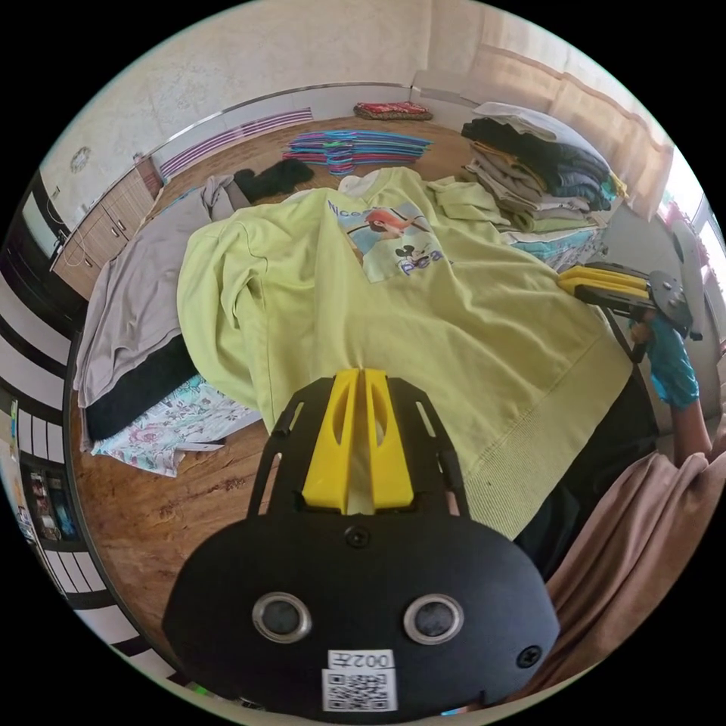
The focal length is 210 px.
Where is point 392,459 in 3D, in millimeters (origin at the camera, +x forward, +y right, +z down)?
(72, 9, 32)

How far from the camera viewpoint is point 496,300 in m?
0.212

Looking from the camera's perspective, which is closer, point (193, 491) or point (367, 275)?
point (367, 275)

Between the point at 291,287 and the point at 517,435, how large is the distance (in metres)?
0.288

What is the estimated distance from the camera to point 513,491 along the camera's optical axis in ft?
0.399

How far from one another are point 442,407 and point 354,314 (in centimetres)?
12.7

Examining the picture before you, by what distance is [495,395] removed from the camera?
17.2 centimetres

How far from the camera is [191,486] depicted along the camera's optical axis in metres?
0.640

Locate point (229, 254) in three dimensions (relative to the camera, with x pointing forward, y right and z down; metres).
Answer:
(0.229, -0.185, -0.154)

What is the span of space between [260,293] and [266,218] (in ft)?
0.580

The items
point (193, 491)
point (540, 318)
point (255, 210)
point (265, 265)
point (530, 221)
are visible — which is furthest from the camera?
point (193, 491)

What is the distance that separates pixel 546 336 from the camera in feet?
0.594

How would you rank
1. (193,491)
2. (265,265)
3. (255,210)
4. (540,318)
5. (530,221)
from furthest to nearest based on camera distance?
(193,491) > (530,221) > (255,210) > (265,265) > (540,318)

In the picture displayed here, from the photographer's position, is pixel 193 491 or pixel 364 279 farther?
pixel 193 491

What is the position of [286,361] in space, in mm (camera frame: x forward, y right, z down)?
(197, -76, -7)

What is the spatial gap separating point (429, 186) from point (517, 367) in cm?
37.6

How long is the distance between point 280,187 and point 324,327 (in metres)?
0.477

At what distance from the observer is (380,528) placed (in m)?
0.047

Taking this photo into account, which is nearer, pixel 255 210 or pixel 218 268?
pixel 218 268

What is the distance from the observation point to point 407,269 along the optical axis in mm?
252

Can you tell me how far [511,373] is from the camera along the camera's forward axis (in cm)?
17.5

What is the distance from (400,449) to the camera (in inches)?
2.97

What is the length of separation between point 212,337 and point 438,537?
295mm
